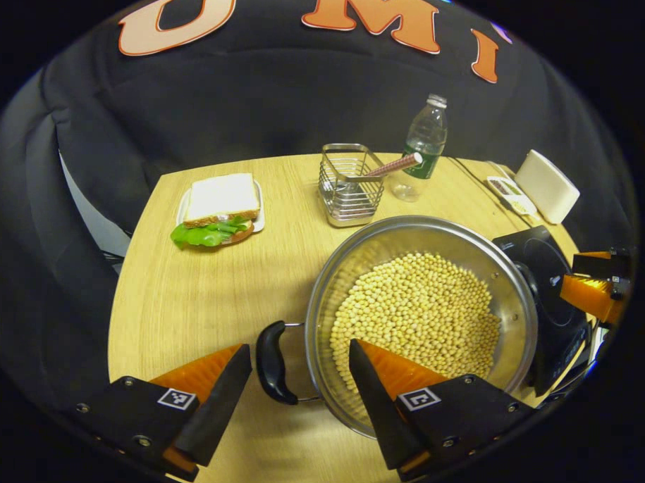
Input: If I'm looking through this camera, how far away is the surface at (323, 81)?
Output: About 37.8 cm.
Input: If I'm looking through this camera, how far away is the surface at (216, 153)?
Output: About 49.1 cm.
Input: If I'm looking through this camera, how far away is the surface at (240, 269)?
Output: About 27.4 cm.
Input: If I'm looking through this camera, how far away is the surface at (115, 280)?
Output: About 59.4 cm.
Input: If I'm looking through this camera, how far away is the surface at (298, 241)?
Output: About 31.2 cm.
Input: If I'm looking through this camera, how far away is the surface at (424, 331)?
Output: About 22.0 cm.
